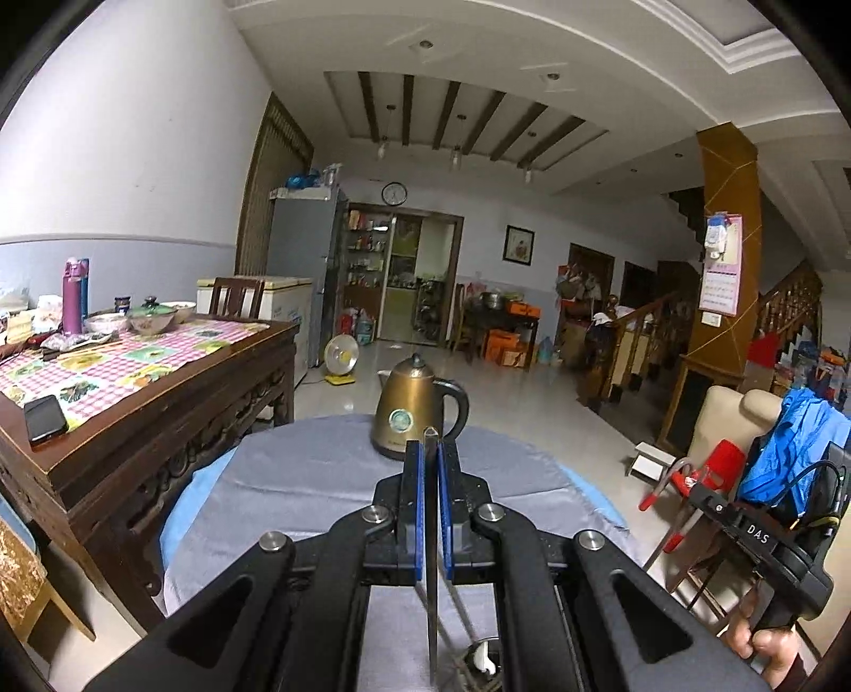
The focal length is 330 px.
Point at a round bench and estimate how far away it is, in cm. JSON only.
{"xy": [319, 479], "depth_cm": 60.6}
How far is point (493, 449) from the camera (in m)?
0.847
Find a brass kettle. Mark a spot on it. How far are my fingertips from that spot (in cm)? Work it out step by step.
Where the fingertips would meet: pixel (424, 451), depth ≈ 13.1 cm
Brass kettle: pixel (413, 409), depth ≈ 71.7 cm
Ahead = object depth − fingertip depth = 71.7 − 13.1 = 58.6 cm
Right of the fingertips ≈ -2.5 cm
Down from the fingertips ≈ 6.2 cm
Distance = √(ahead² + right² + down²) = √(58.6² + (-2.5)² + 6.2²) = 59.0 cm
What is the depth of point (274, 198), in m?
2.688
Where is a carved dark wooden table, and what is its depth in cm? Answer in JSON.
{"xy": [175, 415], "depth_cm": 43.9}
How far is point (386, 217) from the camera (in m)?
4.625
